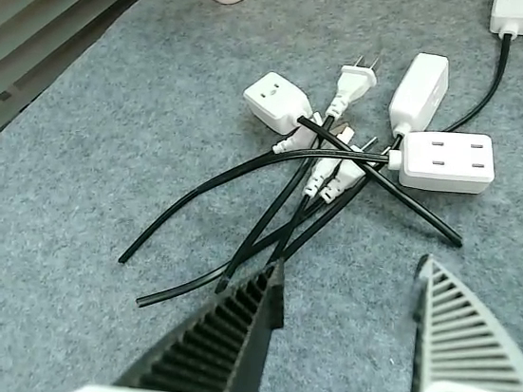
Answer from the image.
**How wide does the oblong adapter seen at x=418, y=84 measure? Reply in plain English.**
I'd say 3.0 cm.

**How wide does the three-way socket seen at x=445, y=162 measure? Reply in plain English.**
Roughly 3.6 cm.

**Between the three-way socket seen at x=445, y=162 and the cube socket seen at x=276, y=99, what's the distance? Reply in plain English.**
About 12.3 cm, straight-line.

